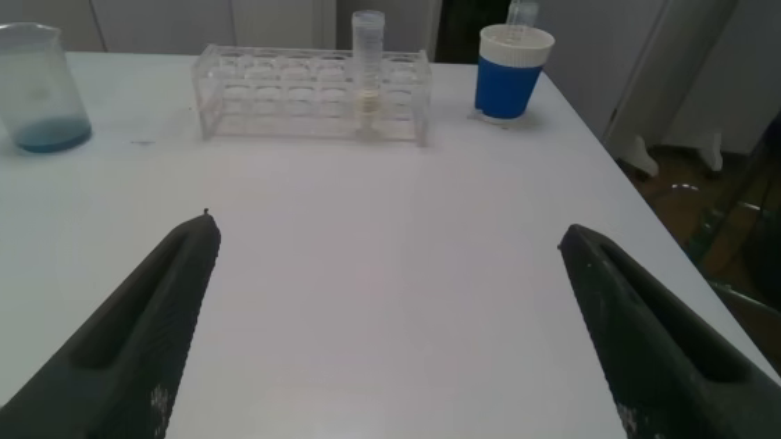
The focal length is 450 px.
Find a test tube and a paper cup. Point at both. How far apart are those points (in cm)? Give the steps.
Test tube: pixel (363, 50), depth ≈ 43.9 cm
Paper cup: pixel (512, 63), depth ≈ 47.2 cm
Difference in the image plane ≈ 15.7 cm
Depth difference = 47.2 - 43.9 = 3.3 cm
Straight-line distance = √(difference in the image plane² + depth difference²) = √(15.7² + 3.3²) = 16.0 cm
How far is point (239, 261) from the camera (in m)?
0.343
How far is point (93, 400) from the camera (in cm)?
6.8
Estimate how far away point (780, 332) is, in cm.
118.1
